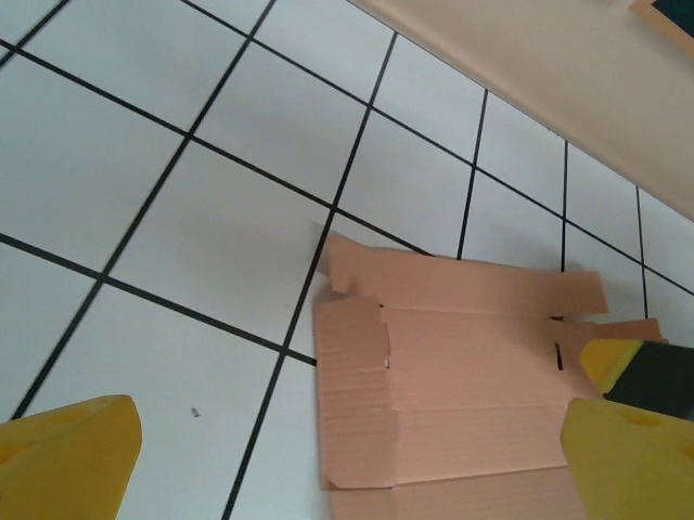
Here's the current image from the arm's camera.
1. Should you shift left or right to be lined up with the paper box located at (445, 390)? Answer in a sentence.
To line up with the paper box, the gripper must shift right.
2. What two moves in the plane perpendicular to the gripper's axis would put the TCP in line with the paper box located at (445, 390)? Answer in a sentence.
In the gripper's own frame, pointing the fingers straight at the paper box located at (445, 390) calls for a shift of 6.1 cm to the right and 11.9 cm down.
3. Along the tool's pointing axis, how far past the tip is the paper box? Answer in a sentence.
The gripper's remaining advance to be level with the paper box is 13.7 cm.
